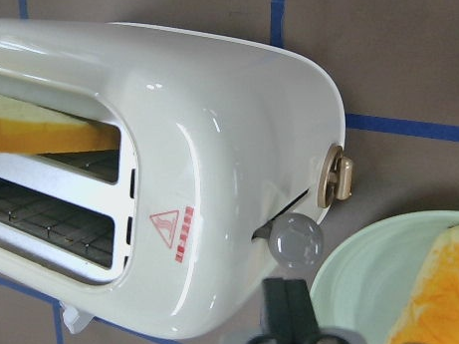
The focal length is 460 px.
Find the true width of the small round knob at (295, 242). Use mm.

I'd put it at 22 mm.

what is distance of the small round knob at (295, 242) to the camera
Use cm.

I'd say 18.8 cm.

